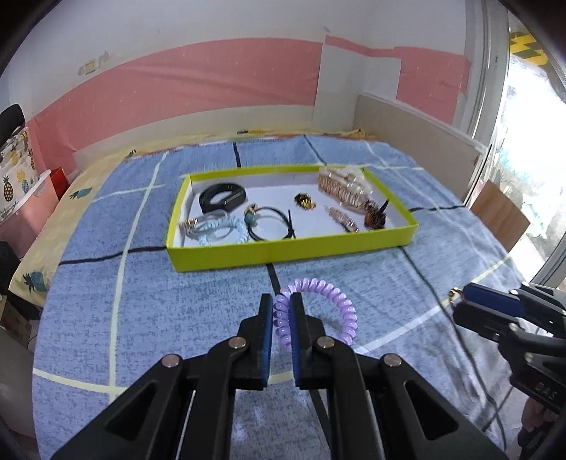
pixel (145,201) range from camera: 28 cm
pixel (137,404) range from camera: 4 cm
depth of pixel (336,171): 30 cm
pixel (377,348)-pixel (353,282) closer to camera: pixel (377,348)
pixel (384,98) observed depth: 99 cm
